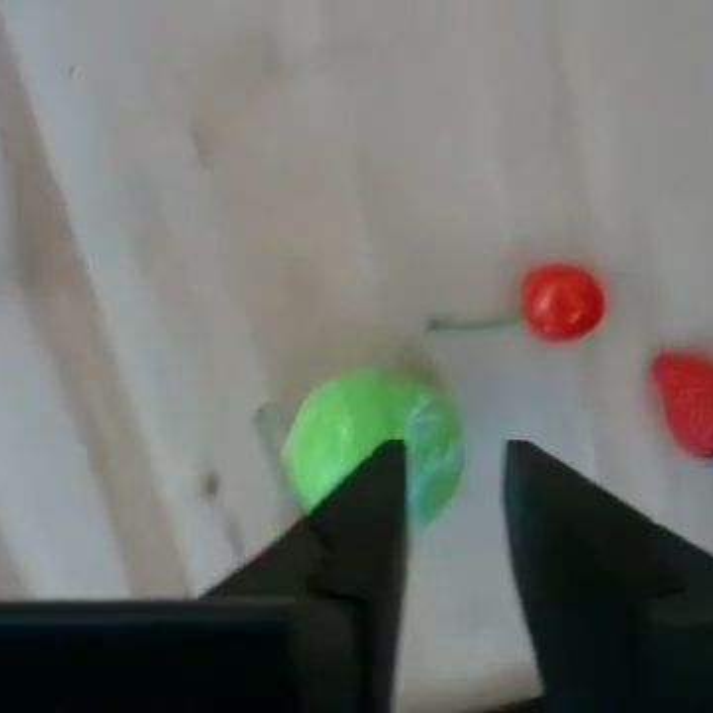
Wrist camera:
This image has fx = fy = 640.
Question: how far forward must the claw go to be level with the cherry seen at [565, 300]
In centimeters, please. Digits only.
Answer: 8.5

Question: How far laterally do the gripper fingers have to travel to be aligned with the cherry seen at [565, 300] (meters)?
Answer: 0.035 right

